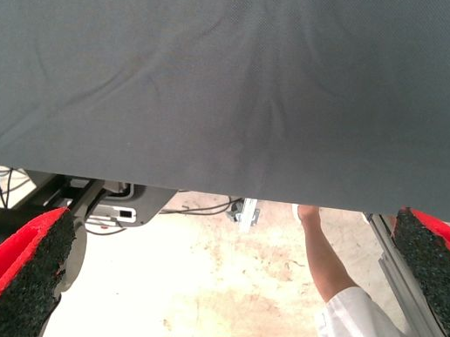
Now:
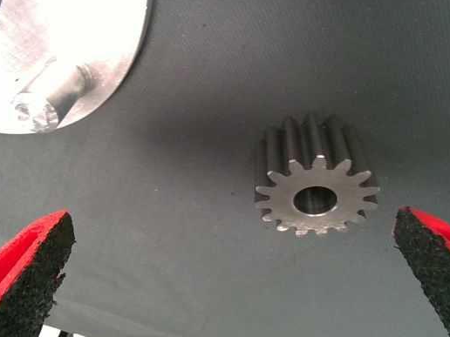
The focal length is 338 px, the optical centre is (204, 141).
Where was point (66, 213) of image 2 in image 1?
on the gripper
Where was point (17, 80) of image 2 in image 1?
out of view
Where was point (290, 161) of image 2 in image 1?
out of view
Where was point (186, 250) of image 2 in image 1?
out of view
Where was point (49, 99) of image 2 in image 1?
out of view
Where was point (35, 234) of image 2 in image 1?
on the gripper
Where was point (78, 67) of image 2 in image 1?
out of view
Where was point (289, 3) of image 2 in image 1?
out of view
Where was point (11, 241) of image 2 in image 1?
on the gripper
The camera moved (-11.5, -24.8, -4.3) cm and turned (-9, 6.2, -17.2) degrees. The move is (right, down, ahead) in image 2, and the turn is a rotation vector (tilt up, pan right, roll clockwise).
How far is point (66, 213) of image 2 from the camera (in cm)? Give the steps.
In image 1: it moves with the camera, so can't triangulate
Depth ≈ 9.3 cm
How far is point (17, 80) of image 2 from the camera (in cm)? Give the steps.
In image 1: out of view, so can't triangulate
Depth ≈ 12.6 cm
